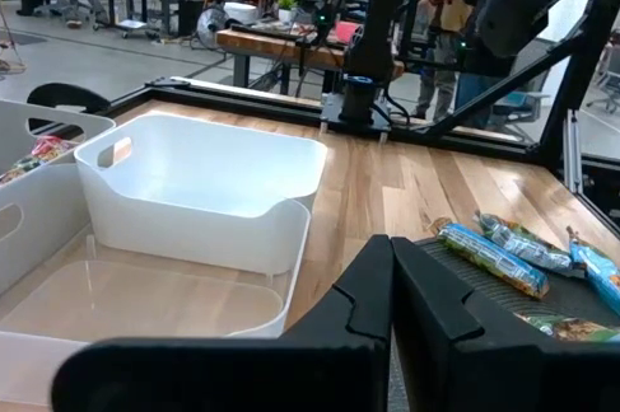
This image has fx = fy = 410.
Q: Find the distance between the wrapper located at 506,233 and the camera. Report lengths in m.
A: 0.445 meters
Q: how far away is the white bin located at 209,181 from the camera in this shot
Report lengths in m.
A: 0.454 meters
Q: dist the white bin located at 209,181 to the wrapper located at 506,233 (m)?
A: 0.329 meters
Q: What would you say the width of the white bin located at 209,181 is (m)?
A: 0.171 meters
